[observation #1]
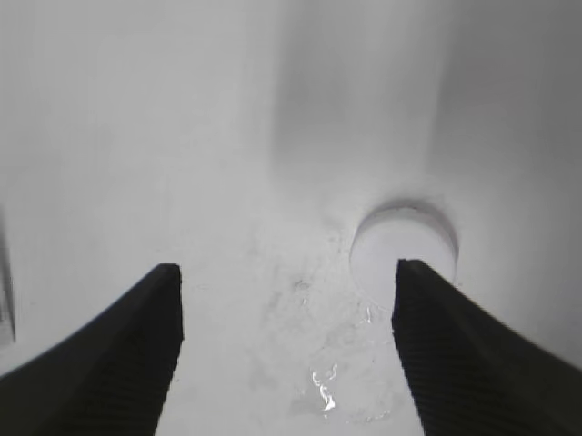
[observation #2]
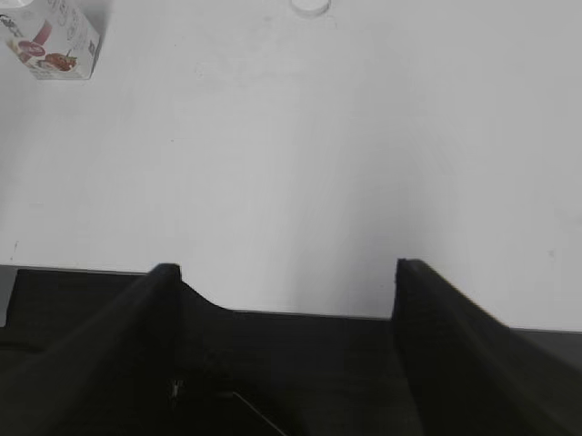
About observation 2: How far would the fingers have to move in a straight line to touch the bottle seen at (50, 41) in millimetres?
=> 347 mm away.
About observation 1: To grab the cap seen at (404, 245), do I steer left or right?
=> Right, I think.
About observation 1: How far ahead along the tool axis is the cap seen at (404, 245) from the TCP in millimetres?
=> 52 mm along the approach axis.
